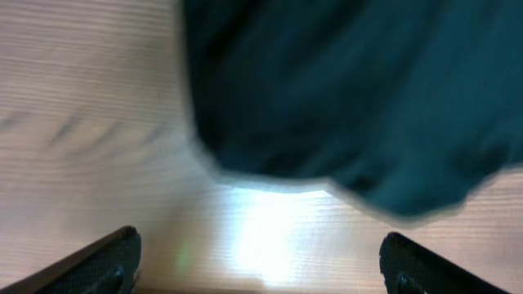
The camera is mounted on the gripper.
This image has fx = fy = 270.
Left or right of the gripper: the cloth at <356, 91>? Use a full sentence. Aligning the TCP with the cloth at <356, 91> requires a shift to the right.
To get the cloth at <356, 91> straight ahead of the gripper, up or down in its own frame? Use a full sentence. In the end effector's frame, pointing straight at the cloth at <356, 91> requires the gripper to move up.
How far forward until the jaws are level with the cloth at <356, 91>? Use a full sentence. The remaining forward travel before the fingers are even with the cloth at <356, 91> is 9 cm.
